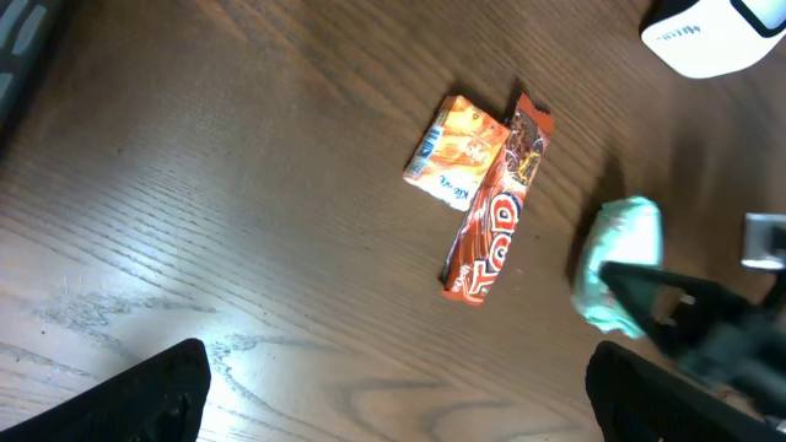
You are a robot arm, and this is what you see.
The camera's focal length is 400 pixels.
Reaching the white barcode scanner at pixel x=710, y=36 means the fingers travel 10.0in to the right, 2.6in up and 11.1in forward.
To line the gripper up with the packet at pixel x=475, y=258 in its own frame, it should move 2.6in to the right and 3.9in down.
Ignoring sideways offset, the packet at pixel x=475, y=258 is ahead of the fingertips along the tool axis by 8.3in.
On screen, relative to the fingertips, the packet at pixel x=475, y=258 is higher.
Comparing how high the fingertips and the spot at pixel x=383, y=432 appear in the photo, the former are higher.
